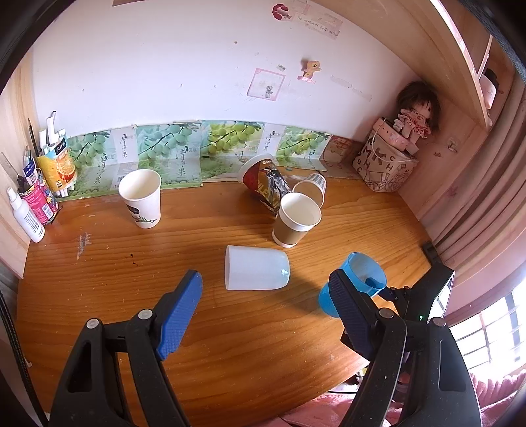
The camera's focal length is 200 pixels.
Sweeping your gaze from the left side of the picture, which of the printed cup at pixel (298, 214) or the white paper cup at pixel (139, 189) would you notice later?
the printed cup
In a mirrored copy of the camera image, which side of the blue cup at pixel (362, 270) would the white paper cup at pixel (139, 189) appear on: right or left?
right
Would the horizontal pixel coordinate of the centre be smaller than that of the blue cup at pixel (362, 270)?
yes
